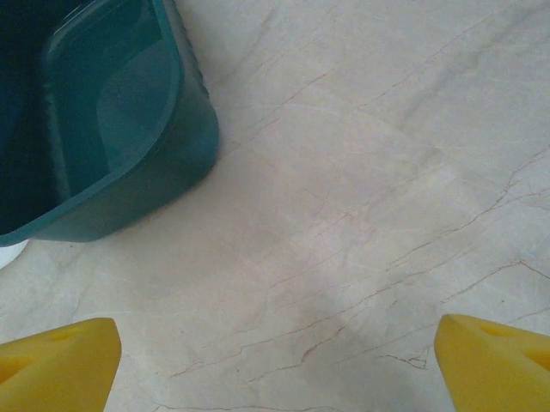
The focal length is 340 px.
To blur out the part of the dark teal plastic tub at (x=109, y=124) for privacy, which half of the image should I blur, right or left?
Answer:
left
Which side should I shove the dark teal plastic tub at (x=109, y=124) from, left or right, so it slides out of the frame across the more distant side edge?
Answer:
left
